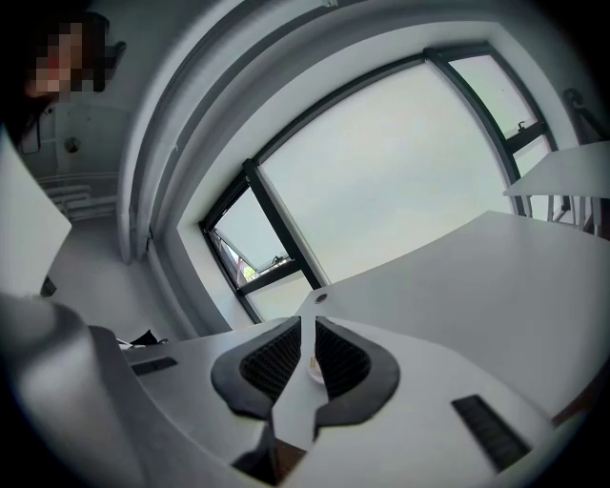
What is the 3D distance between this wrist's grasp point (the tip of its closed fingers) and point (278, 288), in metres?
1.26

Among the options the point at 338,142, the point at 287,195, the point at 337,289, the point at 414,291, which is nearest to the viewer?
the point at 414,291

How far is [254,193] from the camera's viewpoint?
1046 millimetres

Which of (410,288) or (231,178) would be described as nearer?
(410,288)

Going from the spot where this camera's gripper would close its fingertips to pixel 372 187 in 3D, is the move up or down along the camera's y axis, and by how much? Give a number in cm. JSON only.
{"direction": "up", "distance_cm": 41.4}

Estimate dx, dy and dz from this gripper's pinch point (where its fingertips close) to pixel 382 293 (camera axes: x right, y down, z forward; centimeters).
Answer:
(23.7, 9.3, 29.1)

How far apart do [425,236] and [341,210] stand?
58.0 cm

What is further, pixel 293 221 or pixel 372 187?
pixel 293 221

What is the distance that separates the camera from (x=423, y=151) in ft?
2.12

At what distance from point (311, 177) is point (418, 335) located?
0.99 metres

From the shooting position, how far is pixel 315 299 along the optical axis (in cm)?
62.7

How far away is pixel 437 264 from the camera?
0.34m

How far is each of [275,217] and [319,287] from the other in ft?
1.97

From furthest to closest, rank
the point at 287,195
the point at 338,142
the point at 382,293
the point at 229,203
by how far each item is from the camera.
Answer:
the point at 229,203 > the point at 287,195 > the point at 338,142 > the point at 382,293

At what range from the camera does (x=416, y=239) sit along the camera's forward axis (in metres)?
0.80

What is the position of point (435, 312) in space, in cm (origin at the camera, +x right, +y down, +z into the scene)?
(26.1, 13.7, 22.1)

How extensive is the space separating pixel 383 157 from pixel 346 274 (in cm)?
82.5

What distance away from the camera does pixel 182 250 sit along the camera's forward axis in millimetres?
1207

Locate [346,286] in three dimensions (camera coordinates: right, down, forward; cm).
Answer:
(16.5, 17.2, 57.8)

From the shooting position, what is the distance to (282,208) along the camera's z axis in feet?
3.46

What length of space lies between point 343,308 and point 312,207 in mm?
733

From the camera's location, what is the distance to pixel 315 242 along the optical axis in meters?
1.06

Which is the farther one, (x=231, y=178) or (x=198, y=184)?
(x=231, y=178)

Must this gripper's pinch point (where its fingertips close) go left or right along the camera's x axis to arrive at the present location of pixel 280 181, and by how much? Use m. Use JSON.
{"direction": "left", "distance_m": 0.190}

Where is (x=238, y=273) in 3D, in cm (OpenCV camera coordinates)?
(-76.9, 31.7, 153.0)

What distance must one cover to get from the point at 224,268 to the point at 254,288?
1.407 feet

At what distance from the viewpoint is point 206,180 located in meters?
0.91
